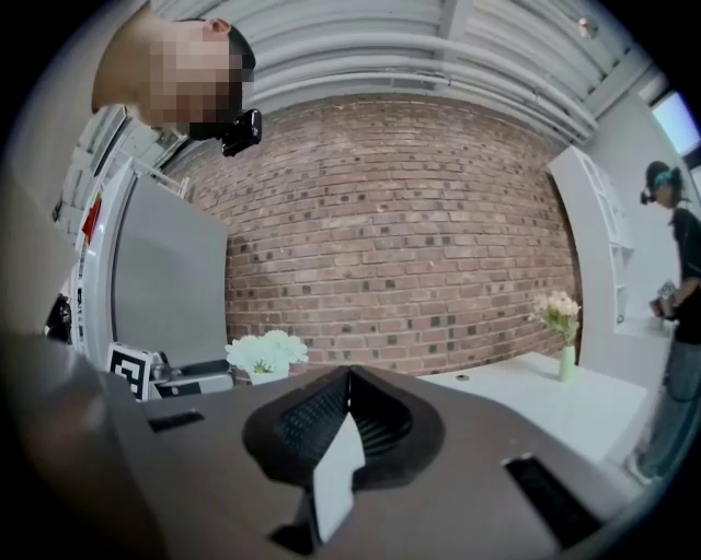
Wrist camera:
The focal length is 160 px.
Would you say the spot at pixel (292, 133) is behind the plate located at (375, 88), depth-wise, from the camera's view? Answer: I can't spot any plate.
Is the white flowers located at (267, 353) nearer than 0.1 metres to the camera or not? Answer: No
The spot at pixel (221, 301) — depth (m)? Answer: 0.657 metres
